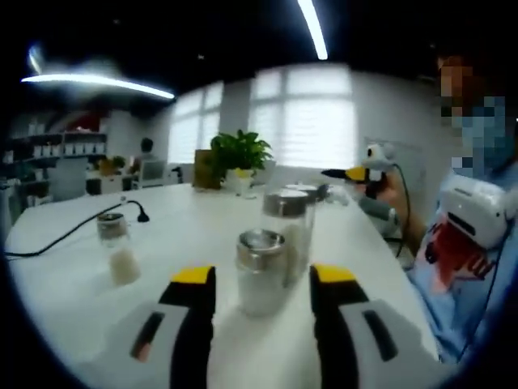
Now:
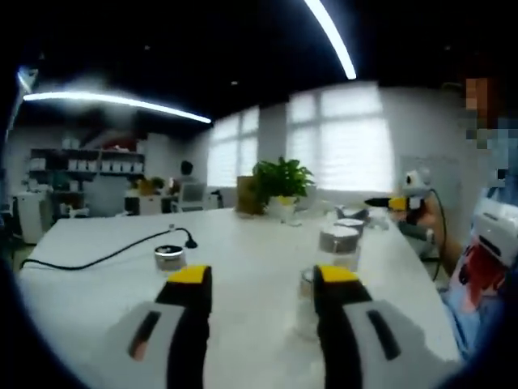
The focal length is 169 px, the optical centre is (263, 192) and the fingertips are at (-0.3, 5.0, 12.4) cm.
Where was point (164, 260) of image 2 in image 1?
[105, 227]
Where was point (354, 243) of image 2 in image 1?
[302, 207]
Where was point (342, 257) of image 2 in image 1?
[291, 223]
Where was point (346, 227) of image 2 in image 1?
[296, 191]
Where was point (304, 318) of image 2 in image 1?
[245, 292]
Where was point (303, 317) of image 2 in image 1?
[244, 290]
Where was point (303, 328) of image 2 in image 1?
[245, 303]
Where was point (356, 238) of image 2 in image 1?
[305, 201]
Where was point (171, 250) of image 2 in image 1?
[113, 217]
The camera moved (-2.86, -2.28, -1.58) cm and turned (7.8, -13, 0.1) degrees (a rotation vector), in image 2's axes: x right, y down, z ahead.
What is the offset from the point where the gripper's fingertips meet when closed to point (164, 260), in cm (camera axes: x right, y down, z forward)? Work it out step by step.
In image 1: (105, 227)
Lens distortion: too large to triangulate
Depth by eye ≈ 17.2 cm
Right of the camera ≈ -12.3 cm
Down from the camera ≈ 8.4 cm
From the fingertips = (right, down, depth) − fingertips = (-12.3, 8.4, 17.2) − (-0.3, 5.0, 12.4) = (-12.0, 3.4, 4.8) cm
Is that point where the fingertips would close? no
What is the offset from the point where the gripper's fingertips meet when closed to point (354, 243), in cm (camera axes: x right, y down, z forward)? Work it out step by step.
In image 1: (302, 207)
Lens distortion: too large to triangulate
Depth by eye ≈ 18.2 cm
Right of the camera ≈ 11.2 cm
Down from the camera ≈ 6.3 cm
From the fingertips = (right, down, depth) − fingertips = (11.2, 6.3, 18.2) − (-0.3, 5.0, 12.4) = (11.5, 1.3, 5.8) cm
Is that point where the fingertips would close? no
